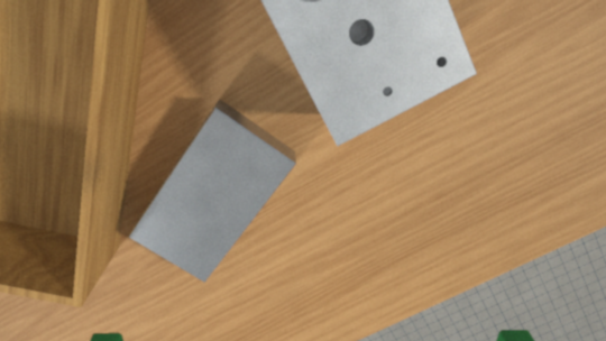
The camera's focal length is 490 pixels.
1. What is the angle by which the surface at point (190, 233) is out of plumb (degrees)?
90
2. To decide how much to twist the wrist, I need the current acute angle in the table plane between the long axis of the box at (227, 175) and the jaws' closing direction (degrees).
54
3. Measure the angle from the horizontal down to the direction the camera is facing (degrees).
71
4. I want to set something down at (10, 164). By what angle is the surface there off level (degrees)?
0
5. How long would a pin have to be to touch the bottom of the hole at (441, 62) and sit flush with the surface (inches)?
0.4
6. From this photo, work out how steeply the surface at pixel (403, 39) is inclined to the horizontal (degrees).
0
